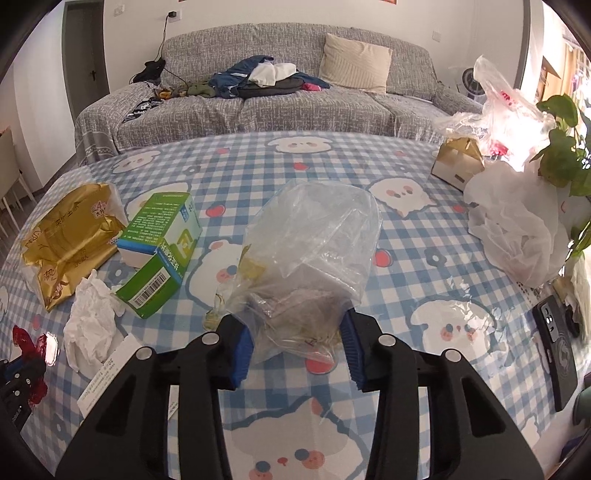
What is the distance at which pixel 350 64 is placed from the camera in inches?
39.95

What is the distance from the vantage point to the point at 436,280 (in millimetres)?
198

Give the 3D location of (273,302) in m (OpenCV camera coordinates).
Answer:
(-0.011, 0.025, 0.090)

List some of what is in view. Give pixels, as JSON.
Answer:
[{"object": "clear plastic bag", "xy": [314, 251]}]

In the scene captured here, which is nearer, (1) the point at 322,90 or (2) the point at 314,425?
(2) the point at 314,425

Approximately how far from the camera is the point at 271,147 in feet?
1.193

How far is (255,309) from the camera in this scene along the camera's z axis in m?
0.092

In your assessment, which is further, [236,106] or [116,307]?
[236,106]

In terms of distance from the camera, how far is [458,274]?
0.203 m

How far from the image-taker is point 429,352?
15.0 centimetres

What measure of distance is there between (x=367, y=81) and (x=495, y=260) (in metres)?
1.299

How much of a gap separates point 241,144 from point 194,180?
0.125 m

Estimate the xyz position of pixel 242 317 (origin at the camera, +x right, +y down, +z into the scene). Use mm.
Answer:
(-26, 34, 94)

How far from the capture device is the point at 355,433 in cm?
11.0

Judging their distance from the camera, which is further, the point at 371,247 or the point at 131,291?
the point at 131,291

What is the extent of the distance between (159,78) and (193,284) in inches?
61.34

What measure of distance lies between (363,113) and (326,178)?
2.404ft

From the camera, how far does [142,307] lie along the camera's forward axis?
0.479 feet
